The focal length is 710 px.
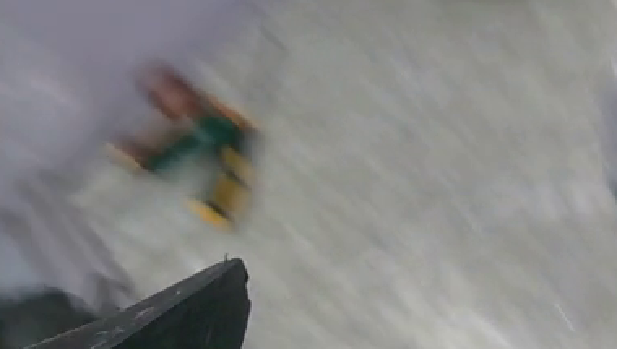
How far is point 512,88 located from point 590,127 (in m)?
0.077

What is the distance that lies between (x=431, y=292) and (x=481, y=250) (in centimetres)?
4.6

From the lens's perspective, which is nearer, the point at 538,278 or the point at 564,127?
the point at 538,278

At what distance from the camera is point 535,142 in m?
0.510

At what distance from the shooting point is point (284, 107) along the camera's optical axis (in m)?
0.656

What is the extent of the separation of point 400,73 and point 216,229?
0.202m

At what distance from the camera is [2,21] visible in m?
0.659

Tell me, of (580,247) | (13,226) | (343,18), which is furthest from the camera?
(13,226)

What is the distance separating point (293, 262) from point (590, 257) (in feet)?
0.753

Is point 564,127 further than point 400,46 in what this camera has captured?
No

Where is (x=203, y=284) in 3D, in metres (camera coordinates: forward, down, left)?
(0.136, 0.020, 0.018)

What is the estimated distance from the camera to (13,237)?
0.728 metres

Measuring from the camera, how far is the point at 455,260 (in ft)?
1.615

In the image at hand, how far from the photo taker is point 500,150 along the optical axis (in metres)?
0.521

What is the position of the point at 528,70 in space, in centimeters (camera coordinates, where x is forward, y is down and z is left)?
(54.6, -8.4, -17.5)

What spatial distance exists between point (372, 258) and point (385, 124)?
122 millimetres

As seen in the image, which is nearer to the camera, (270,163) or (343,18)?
(270,163)

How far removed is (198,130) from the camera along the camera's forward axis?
665mm

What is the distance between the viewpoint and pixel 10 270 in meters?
0.708

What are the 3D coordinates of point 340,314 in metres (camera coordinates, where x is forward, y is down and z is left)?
(0.517, 0.101, -0.024)

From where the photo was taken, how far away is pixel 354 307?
1.687 ft

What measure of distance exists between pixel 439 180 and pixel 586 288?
0.481 ft

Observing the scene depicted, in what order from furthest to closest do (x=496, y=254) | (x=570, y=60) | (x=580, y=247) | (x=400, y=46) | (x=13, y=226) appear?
(x=13, y=226) → (x=400, y=46) → (x=570, y=60) → (x=496, y=254) → (x=580, y=247)
